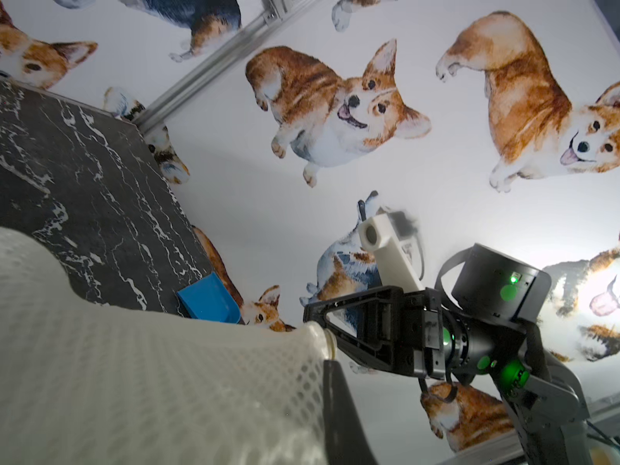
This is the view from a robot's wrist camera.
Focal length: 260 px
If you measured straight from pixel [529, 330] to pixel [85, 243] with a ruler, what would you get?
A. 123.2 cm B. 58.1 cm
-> B.
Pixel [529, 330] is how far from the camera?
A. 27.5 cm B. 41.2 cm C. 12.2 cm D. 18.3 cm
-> A.
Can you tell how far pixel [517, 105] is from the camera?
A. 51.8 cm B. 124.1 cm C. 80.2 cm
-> A.
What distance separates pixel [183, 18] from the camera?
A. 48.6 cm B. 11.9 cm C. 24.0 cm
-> A.
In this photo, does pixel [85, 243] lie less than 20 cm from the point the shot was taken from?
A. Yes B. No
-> B.
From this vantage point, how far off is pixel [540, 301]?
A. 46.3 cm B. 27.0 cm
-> B.
